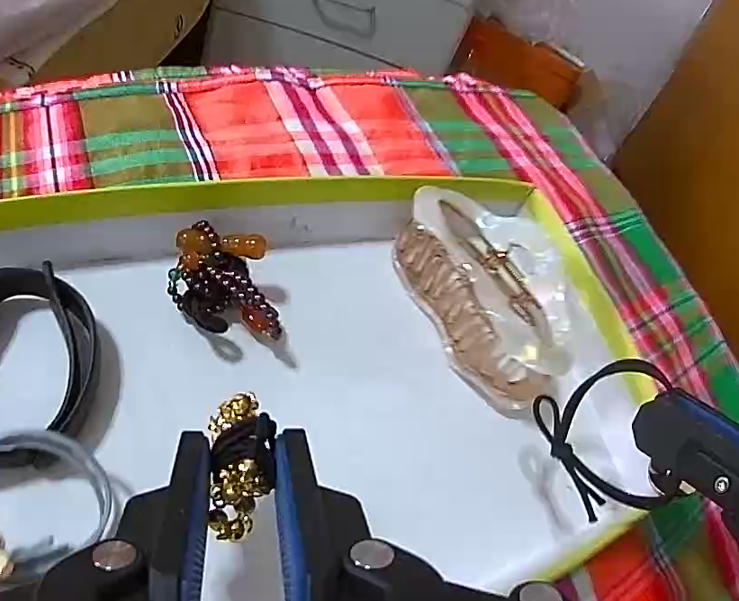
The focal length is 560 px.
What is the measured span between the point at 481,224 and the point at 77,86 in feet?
0.64

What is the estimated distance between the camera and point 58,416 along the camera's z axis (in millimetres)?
129

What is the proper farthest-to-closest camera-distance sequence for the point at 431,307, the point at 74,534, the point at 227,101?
the point at 227,101 → the point at 431,307 → the point at 74,534

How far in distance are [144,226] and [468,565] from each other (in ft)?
0.52

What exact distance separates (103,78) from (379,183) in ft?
0.49

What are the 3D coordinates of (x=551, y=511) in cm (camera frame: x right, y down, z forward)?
(7.3, 7.8, 19.3)

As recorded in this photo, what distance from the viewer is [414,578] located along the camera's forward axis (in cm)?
7.2

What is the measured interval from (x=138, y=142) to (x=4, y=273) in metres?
0.09

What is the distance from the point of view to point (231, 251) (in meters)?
0.17

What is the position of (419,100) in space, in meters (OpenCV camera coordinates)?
(0.034, -0.118, 0.318)

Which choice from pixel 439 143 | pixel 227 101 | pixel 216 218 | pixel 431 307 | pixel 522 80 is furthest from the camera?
pixel 522 80

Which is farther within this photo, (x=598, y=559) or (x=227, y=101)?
(x=227, y=101)

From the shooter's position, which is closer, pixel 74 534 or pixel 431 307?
pixel 74 534

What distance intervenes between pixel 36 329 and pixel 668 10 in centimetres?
142.7

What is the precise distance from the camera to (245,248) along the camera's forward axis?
176 millimetres

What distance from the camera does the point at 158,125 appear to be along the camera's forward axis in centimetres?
22.3

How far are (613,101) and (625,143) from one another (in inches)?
4.79

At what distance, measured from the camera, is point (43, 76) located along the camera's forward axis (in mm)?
432

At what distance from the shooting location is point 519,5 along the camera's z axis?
3.338ft

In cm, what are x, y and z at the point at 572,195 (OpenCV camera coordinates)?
(12.9, -6.4, 32.7)

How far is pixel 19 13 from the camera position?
13.49 inches

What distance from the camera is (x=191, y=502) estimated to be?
8.4 centimetres

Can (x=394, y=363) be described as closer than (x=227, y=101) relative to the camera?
Yes
